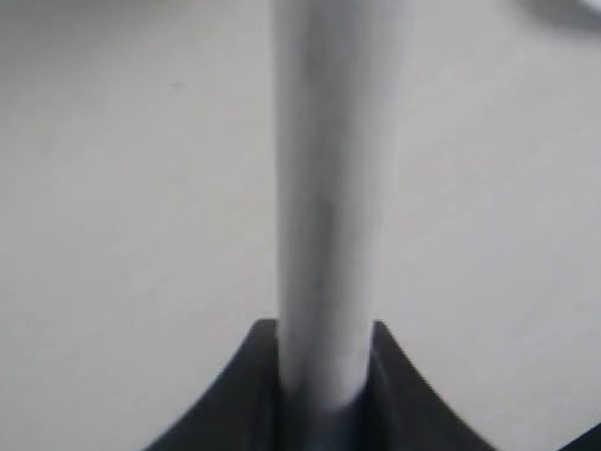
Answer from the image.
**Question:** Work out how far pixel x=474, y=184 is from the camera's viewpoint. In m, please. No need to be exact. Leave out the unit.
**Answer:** 0.23

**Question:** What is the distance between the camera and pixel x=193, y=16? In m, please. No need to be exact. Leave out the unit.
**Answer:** 0.19

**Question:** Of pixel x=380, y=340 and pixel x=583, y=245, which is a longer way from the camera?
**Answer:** pixel x=583, y=245

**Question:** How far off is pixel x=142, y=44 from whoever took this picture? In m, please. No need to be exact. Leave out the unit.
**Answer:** 0.19

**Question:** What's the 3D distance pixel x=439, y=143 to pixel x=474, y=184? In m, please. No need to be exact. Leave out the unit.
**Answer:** 0.02

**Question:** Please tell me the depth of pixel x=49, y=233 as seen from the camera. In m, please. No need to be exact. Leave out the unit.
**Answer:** 0.21

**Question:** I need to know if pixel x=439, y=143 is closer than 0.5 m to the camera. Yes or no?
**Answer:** yes

